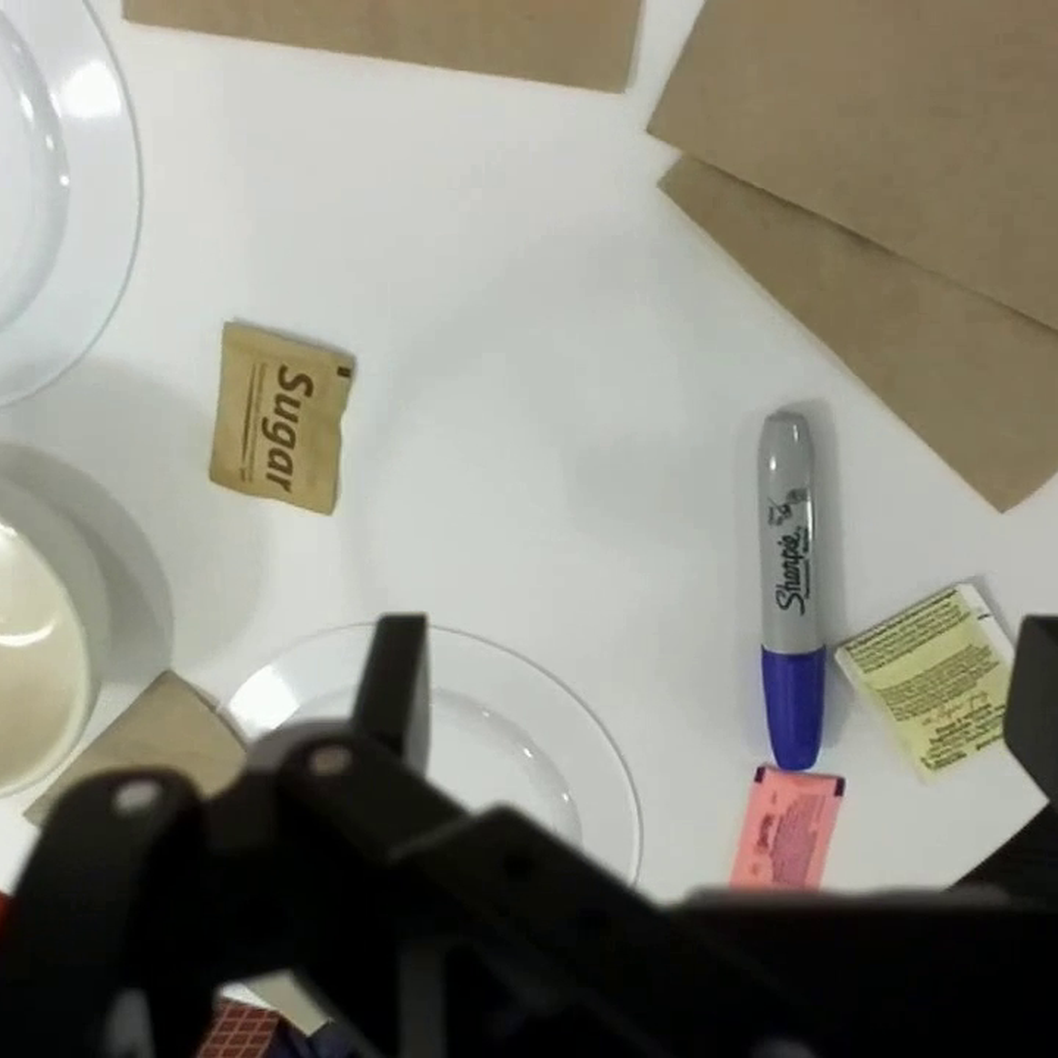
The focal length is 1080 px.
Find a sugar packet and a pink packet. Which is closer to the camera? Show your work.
Sugar packet: at (281, 420), depth: about 38.9 cm
Pink packet: at (788, 830), depth: about 43.5 cm
Depths: 38.9 < 43.5
Closer: sugar packet
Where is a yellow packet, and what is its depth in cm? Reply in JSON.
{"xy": [932, 675], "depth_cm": 40.1}
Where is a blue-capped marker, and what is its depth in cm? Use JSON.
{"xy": [791, 588], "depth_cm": 38.4}
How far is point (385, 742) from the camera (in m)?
0.12
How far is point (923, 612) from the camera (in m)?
0.39
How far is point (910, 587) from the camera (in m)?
0.39
